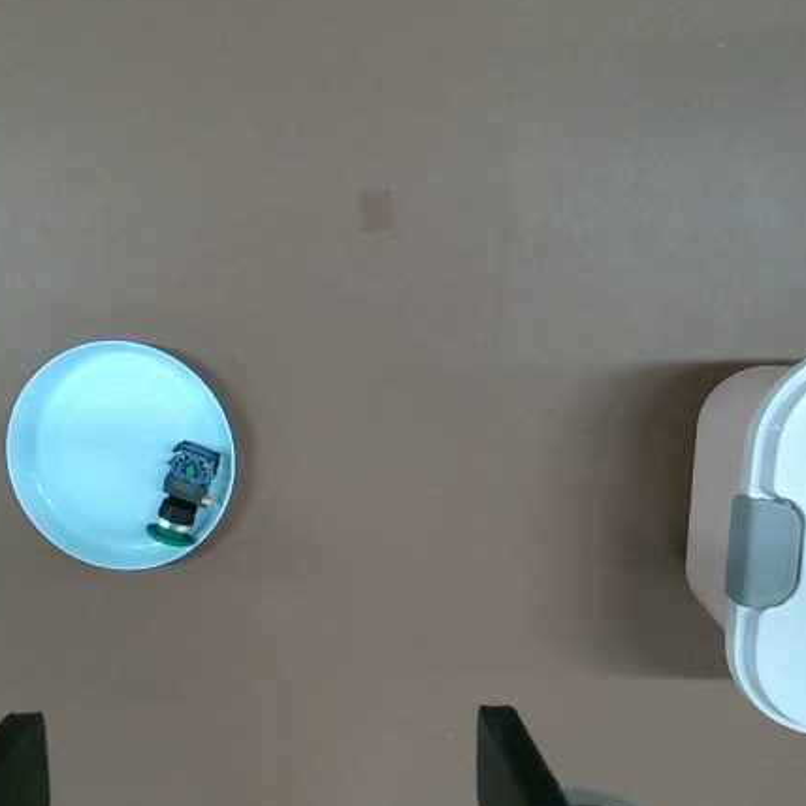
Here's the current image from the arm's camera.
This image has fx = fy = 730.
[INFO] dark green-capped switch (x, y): (189, 494)
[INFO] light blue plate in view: True
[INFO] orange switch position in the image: Not in frame
